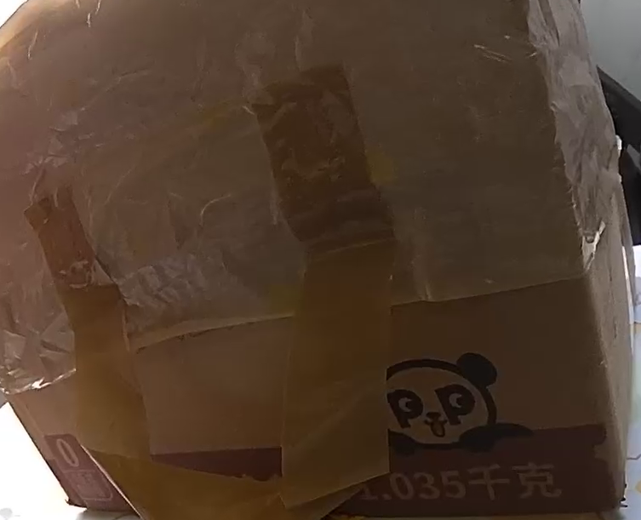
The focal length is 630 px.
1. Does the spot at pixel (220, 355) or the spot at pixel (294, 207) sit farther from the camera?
spot at pixel (220, 355)
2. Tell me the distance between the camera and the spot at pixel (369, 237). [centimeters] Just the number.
18.0
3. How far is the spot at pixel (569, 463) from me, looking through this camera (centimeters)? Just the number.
18.4
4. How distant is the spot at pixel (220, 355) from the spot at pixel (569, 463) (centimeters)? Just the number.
12.2
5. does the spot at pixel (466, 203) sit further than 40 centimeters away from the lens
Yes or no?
No.
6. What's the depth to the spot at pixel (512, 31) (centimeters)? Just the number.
14.9
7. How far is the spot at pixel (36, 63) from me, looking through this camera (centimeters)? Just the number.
20.2
